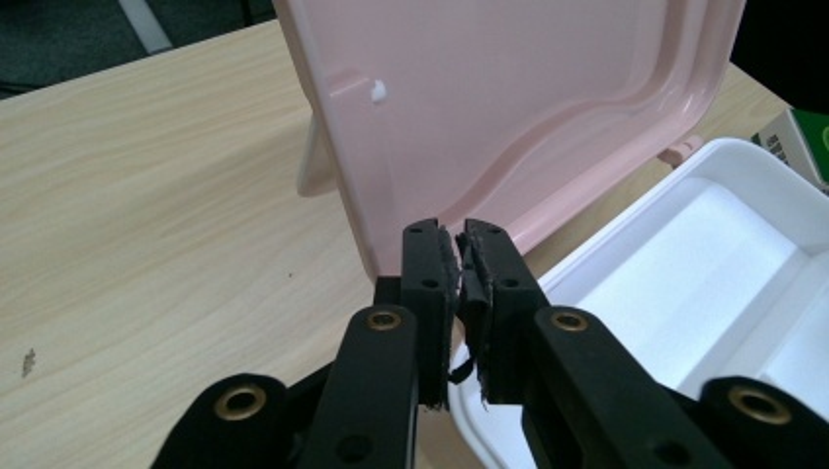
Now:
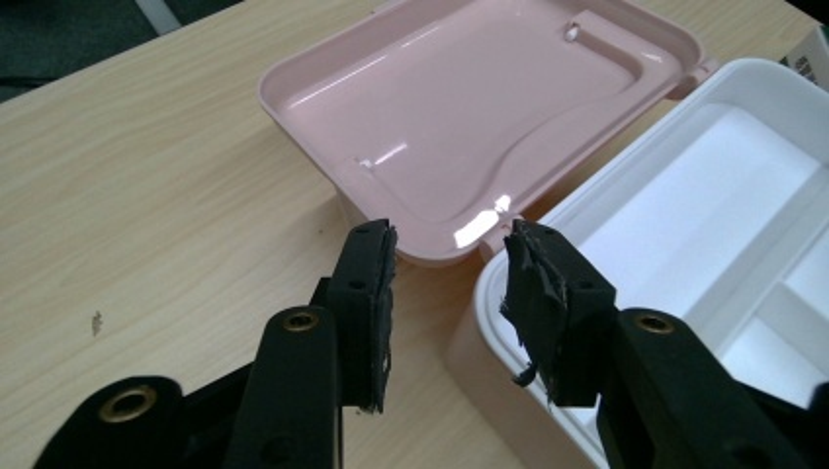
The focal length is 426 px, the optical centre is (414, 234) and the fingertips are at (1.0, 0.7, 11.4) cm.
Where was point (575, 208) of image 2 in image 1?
[567, 273]
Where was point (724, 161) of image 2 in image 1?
[706, 237]
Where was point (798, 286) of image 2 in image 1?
[778, 375]
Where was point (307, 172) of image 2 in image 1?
[283, 210]
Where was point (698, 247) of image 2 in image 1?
[681, 326]
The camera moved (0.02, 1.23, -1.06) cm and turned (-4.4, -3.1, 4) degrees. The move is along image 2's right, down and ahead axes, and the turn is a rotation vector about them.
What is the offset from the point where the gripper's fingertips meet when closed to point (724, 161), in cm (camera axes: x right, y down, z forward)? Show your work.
Same point in image 1: (706, 237)
Lens distortion: small
Corrected for the turn = (706, 237) rotated by (4.4, 3.1, -4) degrees = (741, 182)
Shift in y = 182 - 161 = 21 px
Pixels from centre = 182 - 234 = -52 px
Depth = (focal length × move down - pixels from centre × move ahead) / shift = (426 × 1.23 - (-52) × (-1.06)) / 21 = (523.98 - 55.12) / 21 = 468.86 / 21 = 22.3 cm
Right of the camera ≈ 16.4 cm
Down from the camera ≈ -3.9 cm
Offset = (right, down, depth) - fingertips = (16.4, -3.9, 22.3) - (1.0, 0.7, 11.4) = (15.4, -4.6, 10.9) cm
Between the fingers? no
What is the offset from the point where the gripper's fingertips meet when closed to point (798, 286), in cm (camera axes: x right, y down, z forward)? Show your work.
Same point in image 1: (778, 375)
Lens distortion: small
Corrected for the turn = (778, 375) rotated by (4.4, 3.1, -4) degrees = (820, 319)
Shift in y = 319 - 286 = 33 px
Pixels from centre = 319 - 234 = 85 px
Depth = (focal length × move down - pixels from centre × move ahead) / shift = (426 × 1.23 - 85 × (-1.06)) / 33 = (523.98 - (-90.1)) / 33 = 614.08 / 33 = 18.6 cm
Right of the camera ≈ 17.0 cm
Down from the camera ≈ 2.3 cm
Offset = (right, down, depth) - fingertips = (17.0, 2.3, 18.6) - (1.0, 0.7, 11.4) = (16.0, 1.6, 7.2) cm
Between the fingers? no
